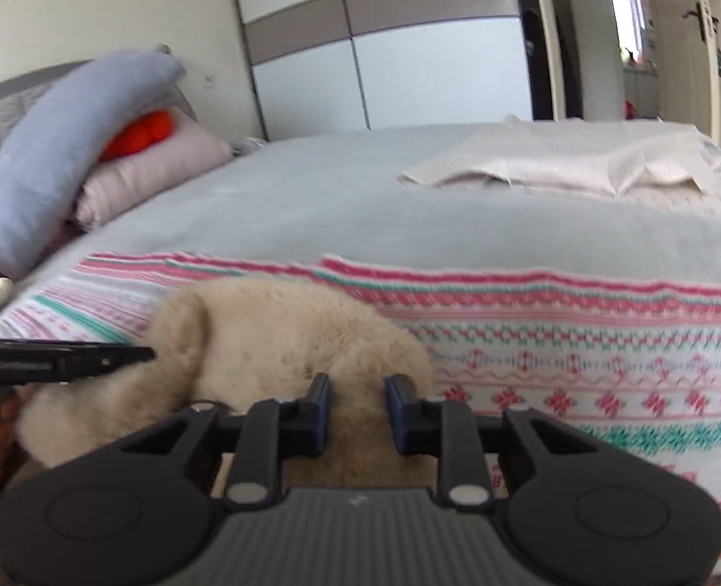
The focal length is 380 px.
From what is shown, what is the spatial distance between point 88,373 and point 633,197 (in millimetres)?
515

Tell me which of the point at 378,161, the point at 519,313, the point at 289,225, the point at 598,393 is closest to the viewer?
the point at 598,393

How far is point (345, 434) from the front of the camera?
0.110 meters

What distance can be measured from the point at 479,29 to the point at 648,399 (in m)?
1.755

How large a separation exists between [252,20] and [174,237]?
1956 millimetres

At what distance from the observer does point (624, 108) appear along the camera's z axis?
240.9cm

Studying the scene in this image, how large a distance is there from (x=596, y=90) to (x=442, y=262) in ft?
11.111

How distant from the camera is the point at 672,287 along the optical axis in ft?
0.666

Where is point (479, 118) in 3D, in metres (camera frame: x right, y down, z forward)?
(0.559, -0.817, 1.565)

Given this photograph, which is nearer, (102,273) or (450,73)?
(102,273)

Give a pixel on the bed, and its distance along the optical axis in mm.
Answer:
[539,231], 310 mm

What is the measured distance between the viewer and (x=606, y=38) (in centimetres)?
211.8

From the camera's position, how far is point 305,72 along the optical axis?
1.779 metres

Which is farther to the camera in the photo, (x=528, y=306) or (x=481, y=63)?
(x=481, y=63)

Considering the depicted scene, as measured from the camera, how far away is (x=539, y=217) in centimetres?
33.2

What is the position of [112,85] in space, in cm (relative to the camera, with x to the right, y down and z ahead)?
(-65.6, -55.2, 72.3)

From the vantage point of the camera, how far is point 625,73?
91.32 inches

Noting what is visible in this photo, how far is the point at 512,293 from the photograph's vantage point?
0.783 ft
